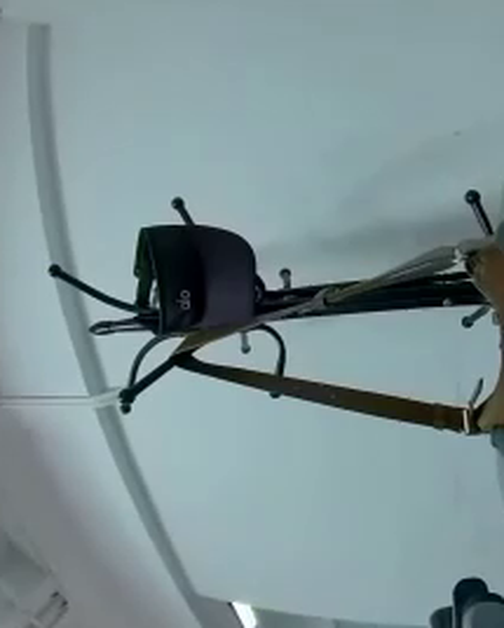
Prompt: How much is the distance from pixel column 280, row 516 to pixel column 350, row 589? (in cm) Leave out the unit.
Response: 41.2

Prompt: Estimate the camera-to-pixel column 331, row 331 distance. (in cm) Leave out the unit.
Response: 83.1

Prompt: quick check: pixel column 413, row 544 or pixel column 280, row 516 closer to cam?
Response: pixel column 413, row 544

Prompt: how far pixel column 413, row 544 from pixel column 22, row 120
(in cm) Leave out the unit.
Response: 185.0

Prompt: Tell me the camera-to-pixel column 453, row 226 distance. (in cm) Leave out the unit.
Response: 66.6

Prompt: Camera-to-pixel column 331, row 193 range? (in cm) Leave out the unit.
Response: 76.0

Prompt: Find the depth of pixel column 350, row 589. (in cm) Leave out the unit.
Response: 101.6

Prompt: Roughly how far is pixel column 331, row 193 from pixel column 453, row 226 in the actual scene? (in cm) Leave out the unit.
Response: 27.6

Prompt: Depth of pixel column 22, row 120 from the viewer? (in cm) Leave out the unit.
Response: 105.0

